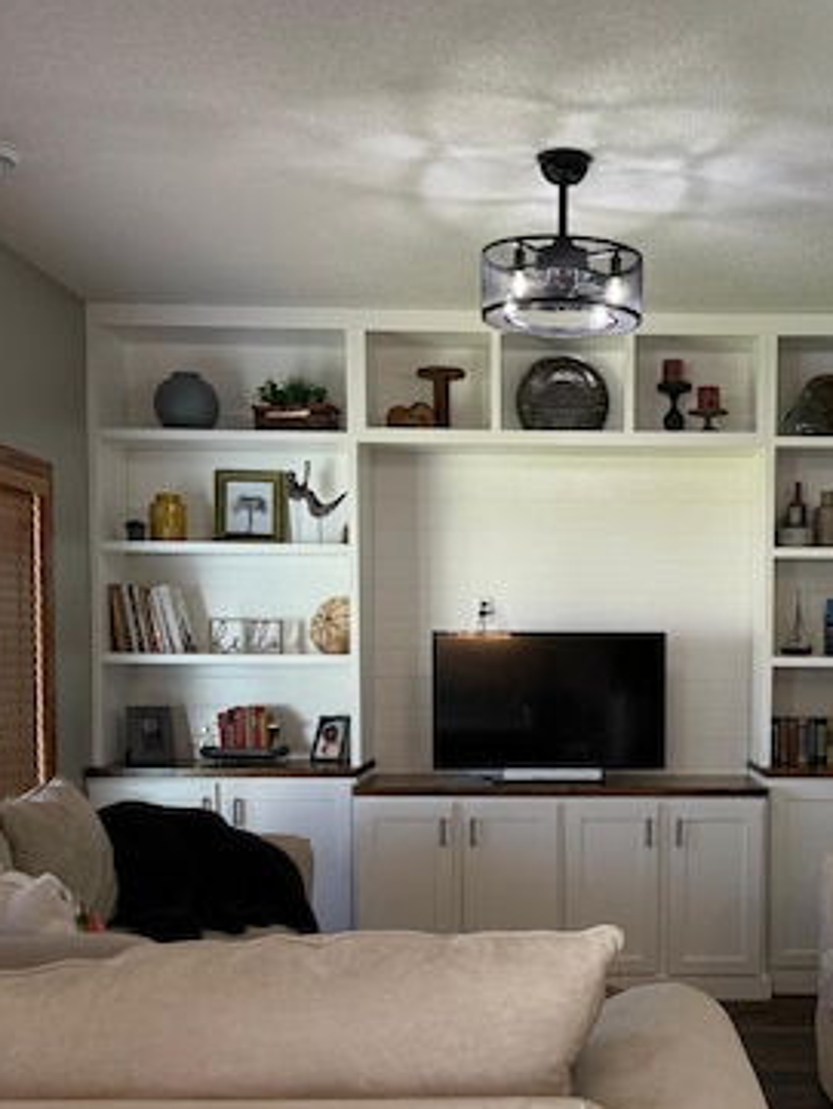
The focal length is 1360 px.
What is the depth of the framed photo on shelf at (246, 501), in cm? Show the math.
Edges: (214, 505), (287, 505)
Physical size: about 29.2 cm
Size in the image = 287 - 214 = 73 px
Depth = focal length * physical size / size in the image = 1360 * 29.2 / 73 = 544.0 cm
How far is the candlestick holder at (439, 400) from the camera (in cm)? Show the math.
Edges: (441, 364), (441, 428)
Physical size: about 25.5 cm
Size in the image = 428 - 364 = 64 px
Depth = focal length * physical size / size in the image = 1360 * 25.5 / 64 = 541.9 cm
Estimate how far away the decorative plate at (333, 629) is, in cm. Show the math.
Edges: (331, 596), (331, 655)
Physical size: about 24.0 cm
Size in the image = 655 - 596 = 59 px
Depth = focal length * physical size / size in the image = 1360 * 24.0 / 59 = 553.2 cm
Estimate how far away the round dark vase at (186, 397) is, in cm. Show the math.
Edges: (153, 402), (220, 402)
Physical size: about 26.2 cm
Size in the image = 220 - 153 = 67 px
Depth = focal length * physical size / size in the image = 1360 * 26.2 / 67 = 531.8 cm
